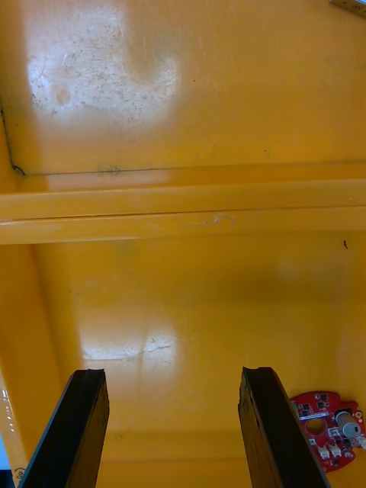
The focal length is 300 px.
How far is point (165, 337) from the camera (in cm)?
27.4
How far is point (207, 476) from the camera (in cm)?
30.6
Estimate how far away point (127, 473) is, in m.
0.314
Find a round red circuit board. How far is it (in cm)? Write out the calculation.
Location: (328, 428)
Edges: (318, 390), (350, 461)
Size in the image = √((350 − 318)² + (461 − 390)²) = 78 px
Real size ≈ 8.0 cm
Depth = focal length × real size ÷ size in the image = 300 × 8.0 ÷ 78 = 30.8 cm
